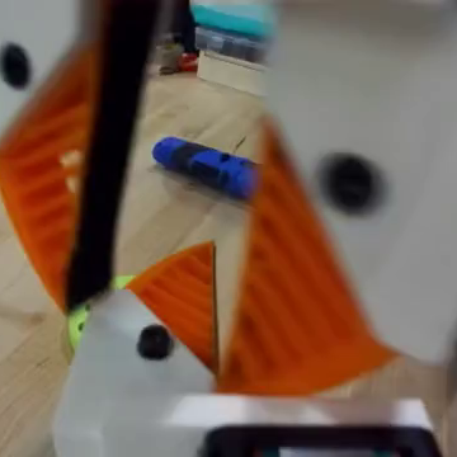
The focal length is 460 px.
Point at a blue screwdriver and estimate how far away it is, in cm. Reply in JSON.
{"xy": [206, 166], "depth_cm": 53.9}
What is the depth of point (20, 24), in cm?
7.7
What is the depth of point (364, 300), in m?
0.067
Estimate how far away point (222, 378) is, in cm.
10.0
